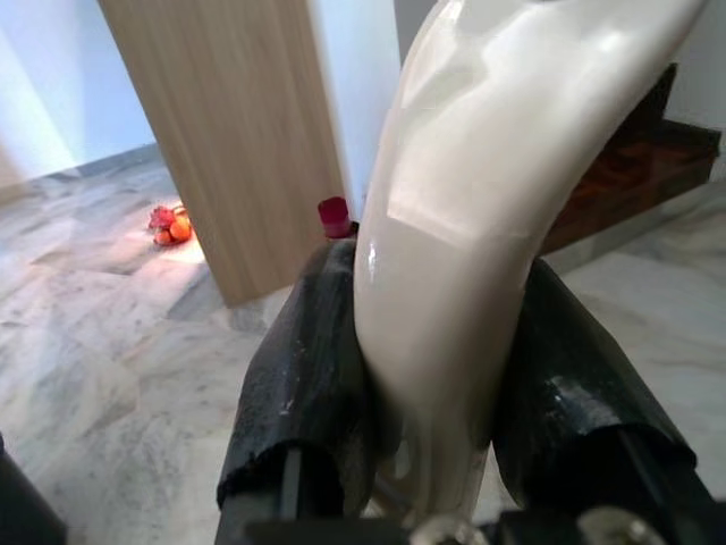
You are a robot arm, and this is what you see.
Measured in 3D, the distance from pixel 457,488 to pixel 300,73 is 118.6 centimeters.
As for pixel 396,384 and pixel 214,50, the farther away is pixel 214,50.
As for pixel 457,488 and pixel 317,57, the farther away is pixel 317,57.
Measured from the camera, pixel 300,73 is 112.9 centimeters away.
Pixel 268,70 lies at roughly 109.8 centimeters from the camera.
In the real scene, pixel 214,50 and pixel 396,384 are separated by 114.4 centimeters, point to point.
